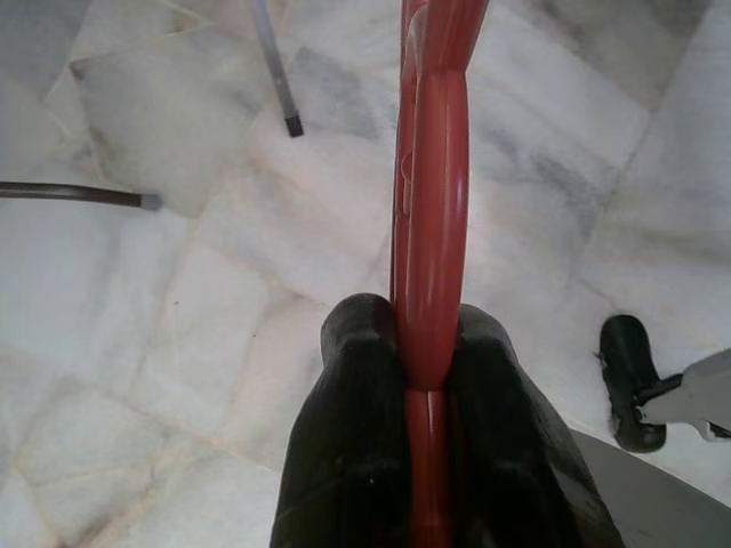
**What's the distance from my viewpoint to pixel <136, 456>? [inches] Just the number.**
26.2

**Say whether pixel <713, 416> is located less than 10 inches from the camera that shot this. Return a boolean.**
False

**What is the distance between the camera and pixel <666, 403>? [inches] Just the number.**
22.8

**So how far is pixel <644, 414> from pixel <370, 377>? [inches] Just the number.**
26.9

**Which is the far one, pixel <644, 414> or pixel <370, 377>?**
pixel <644, 414>

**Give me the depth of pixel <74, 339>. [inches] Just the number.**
27.2

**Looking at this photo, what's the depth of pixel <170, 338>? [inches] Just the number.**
27.1

